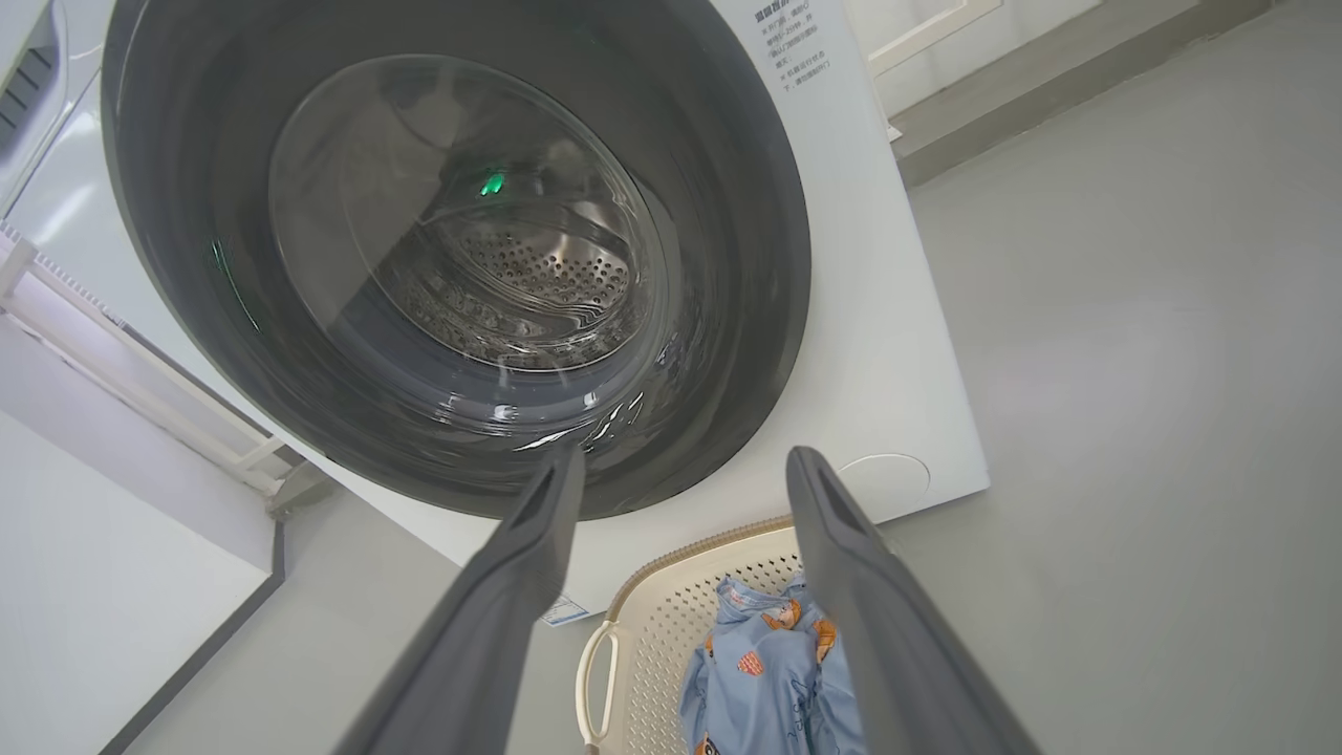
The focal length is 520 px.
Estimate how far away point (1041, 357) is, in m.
0.640
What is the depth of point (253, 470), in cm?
185.4
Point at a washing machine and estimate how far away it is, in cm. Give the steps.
Pixel: (500, 229)
Opposite edges: (113, 310), (940, 310)
Size in the image = 940 - 113 = 827 px
Physical size ≈ 69.0 cm
Depth = focal length * physical size / size in the image = 520 * 69.0 / 827 = 43.4 cm
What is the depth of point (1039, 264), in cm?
74.8
